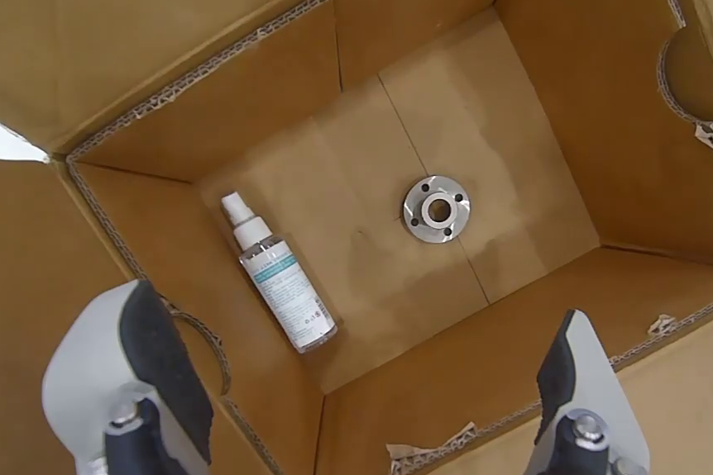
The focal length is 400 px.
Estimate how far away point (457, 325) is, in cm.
32.1
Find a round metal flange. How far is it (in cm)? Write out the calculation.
Pixel: (434, 204)
Edges: (436, 176), (436, 243)
Size in pixels = 243 - 176 = 67 px
True size ≈ 4.9 cm
Depth = focal length * true size / size in pixels = 400 * 4.9 / 67 = 29.3 cm
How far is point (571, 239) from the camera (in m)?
0.32
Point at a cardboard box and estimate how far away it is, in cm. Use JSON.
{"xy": [652, 62], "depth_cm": 19.3}
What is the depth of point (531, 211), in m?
0.31
